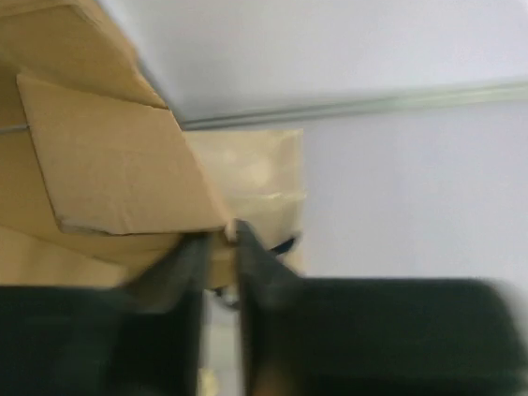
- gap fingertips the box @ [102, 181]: 0.054 m
